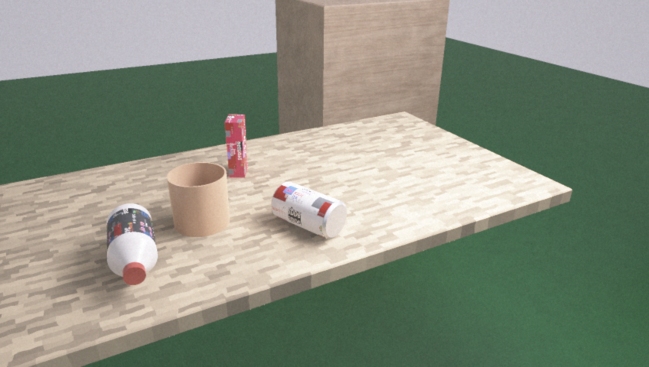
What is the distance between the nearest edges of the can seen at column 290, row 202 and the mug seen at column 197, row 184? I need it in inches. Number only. 2.9
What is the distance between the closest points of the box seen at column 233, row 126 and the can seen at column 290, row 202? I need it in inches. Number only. 6.6
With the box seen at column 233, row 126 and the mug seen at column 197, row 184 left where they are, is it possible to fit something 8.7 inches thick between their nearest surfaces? No
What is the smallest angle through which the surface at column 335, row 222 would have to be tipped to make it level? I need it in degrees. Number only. 90
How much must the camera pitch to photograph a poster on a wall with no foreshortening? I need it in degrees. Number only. 26
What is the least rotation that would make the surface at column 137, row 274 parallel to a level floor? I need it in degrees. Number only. 90
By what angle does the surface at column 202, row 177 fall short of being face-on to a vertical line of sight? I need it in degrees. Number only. 89
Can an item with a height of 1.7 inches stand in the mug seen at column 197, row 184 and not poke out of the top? Yes
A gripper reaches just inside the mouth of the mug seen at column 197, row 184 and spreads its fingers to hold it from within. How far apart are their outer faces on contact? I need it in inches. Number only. 3.7
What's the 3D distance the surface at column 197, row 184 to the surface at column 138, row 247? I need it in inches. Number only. 8.4
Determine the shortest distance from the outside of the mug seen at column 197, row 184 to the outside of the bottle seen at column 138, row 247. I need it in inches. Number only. 1.4
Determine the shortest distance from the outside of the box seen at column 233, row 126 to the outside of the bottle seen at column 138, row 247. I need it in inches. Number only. 9.6
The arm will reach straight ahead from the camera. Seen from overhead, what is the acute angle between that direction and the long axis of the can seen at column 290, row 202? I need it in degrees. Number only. 52
